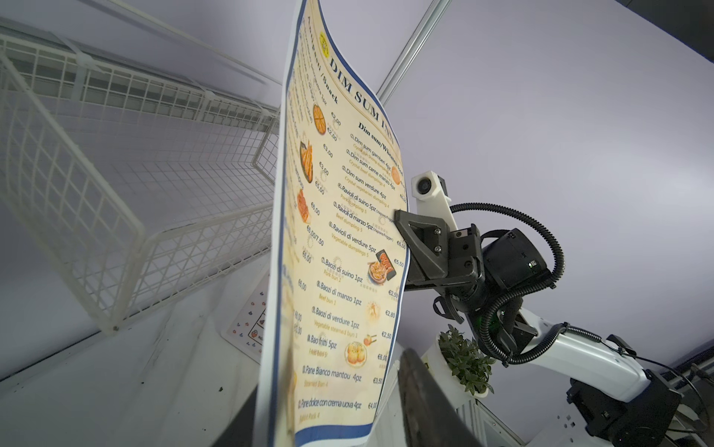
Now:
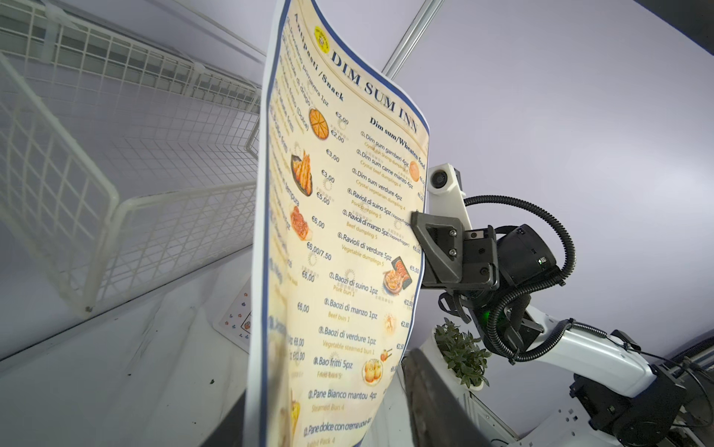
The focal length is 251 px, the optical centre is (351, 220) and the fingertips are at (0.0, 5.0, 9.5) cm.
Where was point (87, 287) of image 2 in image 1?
[115, 309]
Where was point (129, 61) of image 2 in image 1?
[147, 95]
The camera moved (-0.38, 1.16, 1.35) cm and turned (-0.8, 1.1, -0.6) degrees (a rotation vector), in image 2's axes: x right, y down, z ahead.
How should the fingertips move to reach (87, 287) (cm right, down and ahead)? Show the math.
In image 1: (115, 309)
Lens distortion: small
Without the rotation = (115, 309) rotated by (0.8, -1.1, 0.6) degrees = (106, 304)
Parallax in x = 106 - 87 = 19 px
Pixels from centre = 106 - 351 = -245 px
Depth = (focal length · move right - pixels from centre · move ahead) / parallax = (251 · (-0.38) - (-245) · 1.35) / 19 = (-95.38 - (-330.75)) / 19 = 235.37 / 19 = 12.4 cm
Right of the camera = (x - centre x) · depth / focal length = (87 - 351) · 12.4 / 251 = -13.0 cm
Down from the camera = (y - centre y) · depth / focal length = (287 - 220) · 12.4 / 251 = 3.3 cm
Offset = (right, down, depth) - fingertips = (-13.0, 3.3, 12.4) - (0.0, 5.0, 9.5) = (-13.0, -1.7, 2.9) cm
If I closed now, would that point be between the fingertips? no
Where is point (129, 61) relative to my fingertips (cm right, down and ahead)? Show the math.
In image 1: (147, 95)
Lens distortion: small
Without the rotation = (147, 95) rotated by (0.8, -1.1, 0.6) degrees = (139, 86)
Parallax in y = 86 - 61 = 25 px
Pixels from centre = 86 - 220 = -134 px
Depth = (focal length · move down - pixels from centre · move ahead) / parallax = (251 · 1.16 - (-134) · 1.35) / 25 = (291.16 - (-180.9)) / 25 = 472.06 / 25 = 18.9 cm
Right of the camera ≈ -16.9 cm
Down from the camera ≈ -11.2 cm
Offset = (right, down, depth) - fingertips = (-16.9, -11.2, 18.9) - (0.0, 5.0, 9.5) = (-16.9, -16.2, 9.4) cm
If I closed now, would that point be between the fingertips? no
